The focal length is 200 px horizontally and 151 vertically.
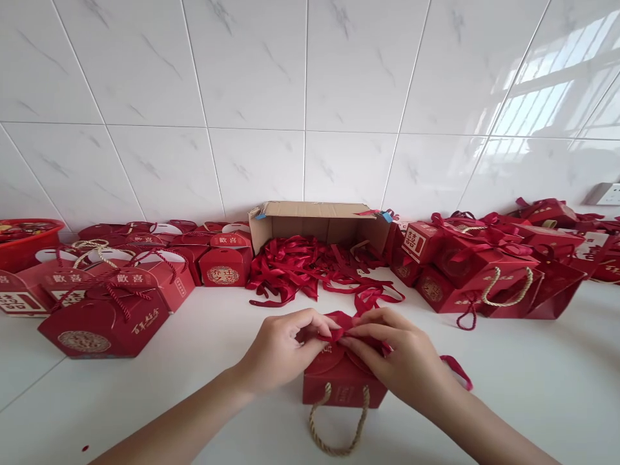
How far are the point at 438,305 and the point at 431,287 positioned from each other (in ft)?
0.151

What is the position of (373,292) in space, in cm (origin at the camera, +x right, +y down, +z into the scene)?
(14.2, 17.8, 45.2)

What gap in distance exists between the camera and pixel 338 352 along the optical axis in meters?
0.235

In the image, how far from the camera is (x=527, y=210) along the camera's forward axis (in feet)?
2.248

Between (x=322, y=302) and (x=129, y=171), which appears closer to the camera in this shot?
(x=322, y=302)

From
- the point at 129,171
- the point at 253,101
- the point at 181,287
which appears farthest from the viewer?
the point at 129,171

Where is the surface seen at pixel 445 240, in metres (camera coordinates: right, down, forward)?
(0.269, 0.021, 0.403)

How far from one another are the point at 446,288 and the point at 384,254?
222 mm

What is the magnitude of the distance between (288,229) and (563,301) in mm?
672

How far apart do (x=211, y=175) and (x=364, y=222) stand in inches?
19.80

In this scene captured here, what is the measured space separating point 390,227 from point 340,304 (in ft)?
0.961

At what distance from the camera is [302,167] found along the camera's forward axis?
0.601m

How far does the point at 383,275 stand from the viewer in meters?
0.542

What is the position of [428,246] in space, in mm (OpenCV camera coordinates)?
(247, 38, 424)

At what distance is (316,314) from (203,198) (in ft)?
1.957

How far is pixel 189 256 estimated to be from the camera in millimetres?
443

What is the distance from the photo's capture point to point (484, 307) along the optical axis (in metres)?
0.411

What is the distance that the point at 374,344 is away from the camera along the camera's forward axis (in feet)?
0.704

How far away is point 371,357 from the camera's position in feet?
0.677

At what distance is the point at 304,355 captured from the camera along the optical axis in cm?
20.9

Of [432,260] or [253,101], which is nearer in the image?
[432,260]

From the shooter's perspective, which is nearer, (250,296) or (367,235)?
(250,296)

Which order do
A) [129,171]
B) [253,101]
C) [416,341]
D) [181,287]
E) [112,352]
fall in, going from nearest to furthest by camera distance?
[416,341] < [112,352] < [181,287] < [253,101] < [129,171]
